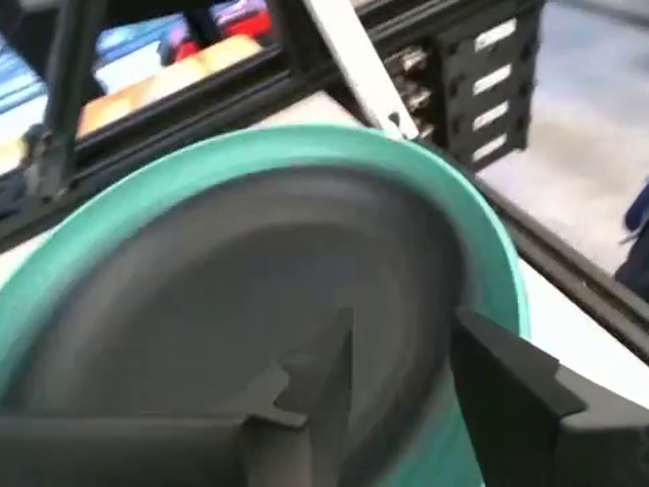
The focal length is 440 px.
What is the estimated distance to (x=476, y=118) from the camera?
0.433m

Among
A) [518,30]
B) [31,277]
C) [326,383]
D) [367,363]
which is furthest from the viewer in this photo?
[518,30]

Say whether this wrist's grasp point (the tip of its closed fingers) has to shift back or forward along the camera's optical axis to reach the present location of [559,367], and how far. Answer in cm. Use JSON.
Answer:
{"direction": "back", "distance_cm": 3.9}

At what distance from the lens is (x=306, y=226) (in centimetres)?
23.4

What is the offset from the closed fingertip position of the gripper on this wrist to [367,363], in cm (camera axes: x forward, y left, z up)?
(7.5, 0.1, -3.0)

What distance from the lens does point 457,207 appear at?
189 mm

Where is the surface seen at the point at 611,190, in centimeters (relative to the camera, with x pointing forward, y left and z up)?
(110.2, -76.5, 14.2)

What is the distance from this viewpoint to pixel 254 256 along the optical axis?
0.233 m

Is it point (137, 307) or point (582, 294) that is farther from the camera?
point (137, 307)

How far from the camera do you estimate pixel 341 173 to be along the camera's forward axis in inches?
9.17

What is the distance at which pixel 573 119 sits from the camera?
1309 millimetres

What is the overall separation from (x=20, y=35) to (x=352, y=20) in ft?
1.645

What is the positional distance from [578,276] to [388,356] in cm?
9.8

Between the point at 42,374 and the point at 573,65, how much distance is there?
1.775 meters

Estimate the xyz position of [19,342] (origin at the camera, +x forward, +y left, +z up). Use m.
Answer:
(0.213, 0.141, -0.046)

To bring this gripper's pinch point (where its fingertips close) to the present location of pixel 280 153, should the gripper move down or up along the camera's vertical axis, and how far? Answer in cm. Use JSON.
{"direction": "up", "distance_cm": 6.9}

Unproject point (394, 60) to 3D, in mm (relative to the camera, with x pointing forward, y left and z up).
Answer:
(376, -61, 158)

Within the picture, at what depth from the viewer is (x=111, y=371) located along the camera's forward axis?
21.2 cm

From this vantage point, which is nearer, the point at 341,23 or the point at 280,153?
the point at 280,153

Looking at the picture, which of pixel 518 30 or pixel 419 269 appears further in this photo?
pixel 518 30

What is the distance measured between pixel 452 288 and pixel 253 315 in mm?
97

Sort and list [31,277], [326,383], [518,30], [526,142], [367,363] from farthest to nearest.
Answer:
[526,142] → [518,30] → [31,277] → [367,363] → [326,383]

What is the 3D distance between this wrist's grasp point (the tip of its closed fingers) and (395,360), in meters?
0.078

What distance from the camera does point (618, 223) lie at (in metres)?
1.032

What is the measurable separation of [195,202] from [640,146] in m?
1.364

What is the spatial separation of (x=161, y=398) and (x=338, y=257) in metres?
0.103

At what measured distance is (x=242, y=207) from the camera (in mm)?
244
